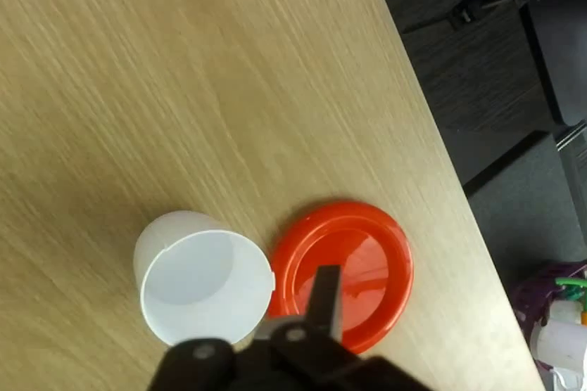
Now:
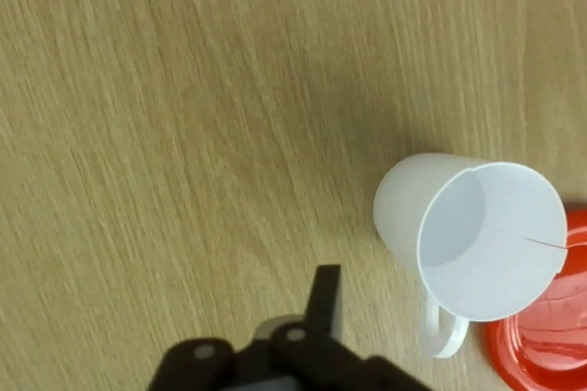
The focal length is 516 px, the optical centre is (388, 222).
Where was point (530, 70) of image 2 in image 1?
[230, 118]
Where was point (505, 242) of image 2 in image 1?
[246, 267]
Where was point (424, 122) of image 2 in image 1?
[153, 191]
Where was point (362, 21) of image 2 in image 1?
[57, 133]
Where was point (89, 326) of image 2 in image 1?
out of view
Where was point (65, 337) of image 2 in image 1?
out of view
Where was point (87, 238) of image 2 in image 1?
out of view
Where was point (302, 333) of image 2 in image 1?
on the gripper
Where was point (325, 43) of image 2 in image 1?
[31, 163]
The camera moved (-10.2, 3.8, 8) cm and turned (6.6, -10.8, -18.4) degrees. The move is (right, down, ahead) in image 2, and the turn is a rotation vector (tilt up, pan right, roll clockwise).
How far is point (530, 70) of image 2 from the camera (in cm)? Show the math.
In image 1: (230, 118)
Lens distortion: small
Corrected for the turn = (230, 118) rotated by (-6.6, 10.8, 18.4) degrees = (361, 153)
Disparity in x = 361 - 530 = -169 px
Pixels from centre = 361 - 388 = -27 px
Depth = (focal length * move right - pixels from centre * move ahead) / disparity = (516 * (-10.2) - (-27) * 8) / (-169) = (-5263.2 - (-216)) / (-169) = -5047.2 / (-169) = 29.9 cm
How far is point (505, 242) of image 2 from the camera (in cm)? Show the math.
In image 1: (246, 267)
Lens distortion: small
Corrected for the turn = (246, 267) rotated by (-6.6, 10.8, 18.4) degrees = (328, 293)
Disparity in x = 328 - 505 = -177 px
Pixels from centre = 328 - 388 = -60 px
Depth = (focal length * move right - pixels from centre * move ahead) / disparity = (516 * (-10.2) - (-60) * 8) / (-177) = (-5263.2 - (-480)) / (-177) = -4783.2 / (-177) = 27.0 cm
